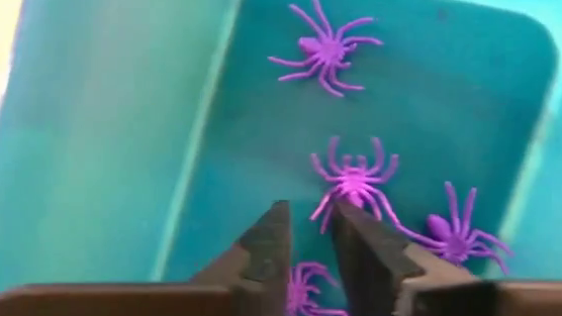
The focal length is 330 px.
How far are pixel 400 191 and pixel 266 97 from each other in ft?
0.18

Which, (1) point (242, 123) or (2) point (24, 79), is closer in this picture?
(2) point (24, 79)

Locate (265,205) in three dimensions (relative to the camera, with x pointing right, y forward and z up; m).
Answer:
(-0.005, 0.116, -0.017)

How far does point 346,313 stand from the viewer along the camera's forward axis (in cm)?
10.8

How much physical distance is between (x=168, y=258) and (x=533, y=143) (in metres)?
0.13

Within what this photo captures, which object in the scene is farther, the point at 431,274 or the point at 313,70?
the point at 313,70

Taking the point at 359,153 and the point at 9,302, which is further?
the point at 359,153

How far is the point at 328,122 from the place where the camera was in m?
0.11

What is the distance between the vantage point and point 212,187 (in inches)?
4.69

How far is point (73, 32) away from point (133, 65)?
0.059 ft

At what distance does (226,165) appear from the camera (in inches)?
4.66

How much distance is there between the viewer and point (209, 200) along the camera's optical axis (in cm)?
12.0

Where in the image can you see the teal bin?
(108, 127)

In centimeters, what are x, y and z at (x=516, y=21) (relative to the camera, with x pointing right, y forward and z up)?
(7.2, 9.8, 4.2)

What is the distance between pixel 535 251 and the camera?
0.10m

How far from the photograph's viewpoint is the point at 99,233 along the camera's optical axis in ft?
0.35

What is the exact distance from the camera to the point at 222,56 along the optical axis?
0.12 metres

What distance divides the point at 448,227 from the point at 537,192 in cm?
2.8
